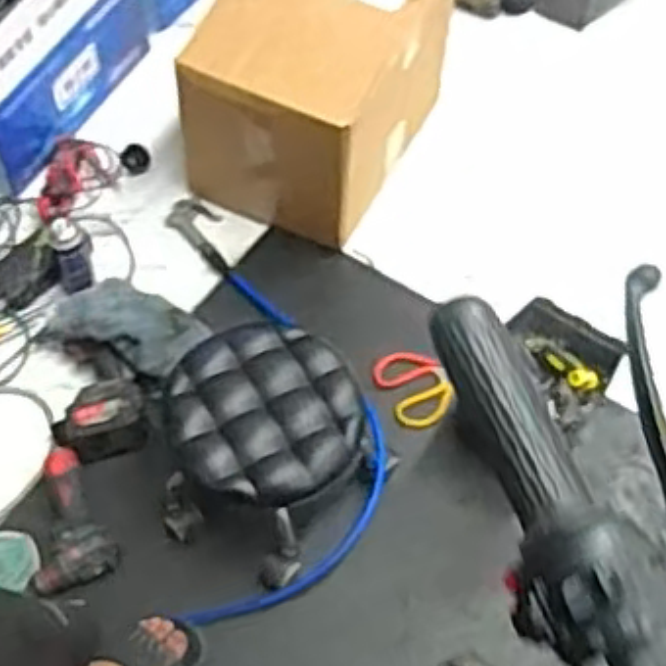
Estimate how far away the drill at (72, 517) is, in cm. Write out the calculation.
Opposite edges: (110, 377), (64, 593)
Actual size ≈ 32.3 cm
Apparent size = √((110 - 64)² + (593 - 377)²) = 221 px
Focal length ≈ 1110 px
Depth = focal length · actual size / apparent size = 1110 · 32.3 / 221 = 162.2 cm
